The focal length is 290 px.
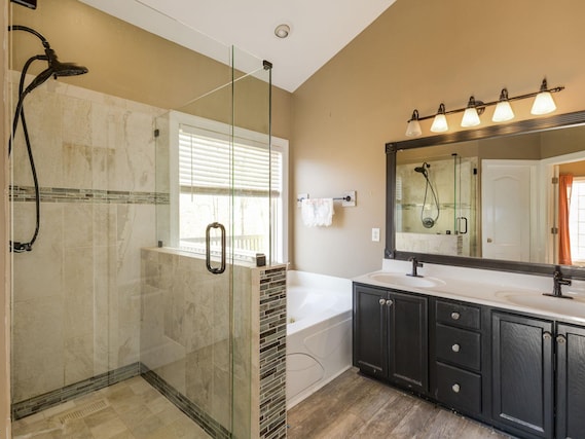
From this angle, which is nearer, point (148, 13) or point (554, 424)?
point (554, 424)

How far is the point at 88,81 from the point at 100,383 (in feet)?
6.94

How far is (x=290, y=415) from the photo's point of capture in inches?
77.5

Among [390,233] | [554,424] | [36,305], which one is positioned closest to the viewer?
[554,424]

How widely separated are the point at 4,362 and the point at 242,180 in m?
1.29

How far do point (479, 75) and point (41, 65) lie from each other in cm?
291

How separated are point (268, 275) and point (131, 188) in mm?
1400

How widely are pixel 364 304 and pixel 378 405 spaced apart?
0.68 metres

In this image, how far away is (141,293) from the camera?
2.28 metres

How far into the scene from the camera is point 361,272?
291 centimetres

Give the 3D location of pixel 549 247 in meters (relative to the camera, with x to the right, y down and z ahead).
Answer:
(1.73, 0.19, 1.95)

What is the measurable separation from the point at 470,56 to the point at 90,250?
313 cm

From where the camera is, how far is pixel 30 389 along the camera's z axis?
6.13ft

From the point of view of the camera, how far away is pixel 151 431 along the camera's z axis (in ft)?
5.84

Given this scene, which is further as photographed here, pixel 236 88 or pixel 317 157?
pixel 317 157

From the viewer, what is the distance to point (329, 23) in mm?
2625

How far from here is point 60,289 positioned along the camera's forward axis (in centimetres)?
199

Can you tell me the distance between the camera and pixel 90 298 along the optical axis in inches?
83.0

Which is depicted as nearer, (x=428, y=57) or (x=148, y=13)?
(x=148, y=13)

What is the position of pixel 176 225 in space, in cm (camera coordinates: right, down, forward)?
(-87, 5, 222)

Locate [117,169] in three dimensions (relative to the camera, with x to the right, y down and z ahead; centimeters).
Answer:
(-128, -37, 219)

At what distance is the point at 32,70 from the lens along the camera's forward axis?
5.66 ft

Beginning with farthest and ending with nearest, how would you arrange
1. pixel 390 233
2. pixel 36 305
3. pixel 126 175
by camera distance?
pixel 390 233 > pixel 126 175 > pixel 36 305
